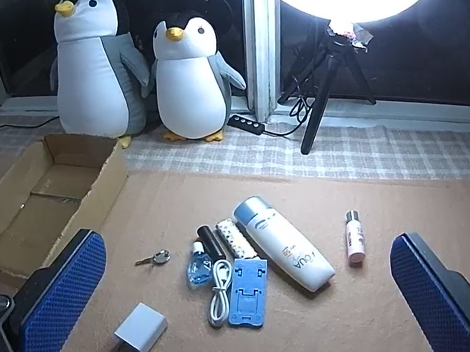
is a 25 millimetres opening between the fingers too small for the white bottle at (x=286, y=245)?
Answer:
yes
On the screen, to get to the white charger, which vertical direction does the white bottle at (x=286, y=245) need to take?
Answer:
down
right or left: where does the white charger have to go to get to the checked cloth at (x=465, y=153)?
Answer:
right
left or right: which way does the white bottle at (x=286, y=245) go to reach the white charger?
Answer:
left
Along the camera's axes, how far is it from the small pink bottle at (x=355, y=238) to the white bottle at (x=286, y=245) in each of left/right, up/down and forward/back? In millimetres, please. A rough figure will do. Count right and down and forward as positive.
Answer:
[-84, 1, -8]
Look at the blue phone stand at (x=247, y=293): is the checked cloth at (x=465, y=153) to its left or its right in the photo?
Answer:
right
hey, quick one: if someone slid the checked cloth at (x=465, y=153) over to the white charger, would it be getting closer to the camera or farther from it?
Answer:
closer
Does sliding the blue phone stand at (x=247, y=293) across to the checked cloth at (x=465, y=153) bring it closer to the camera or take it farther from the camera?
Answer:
farther
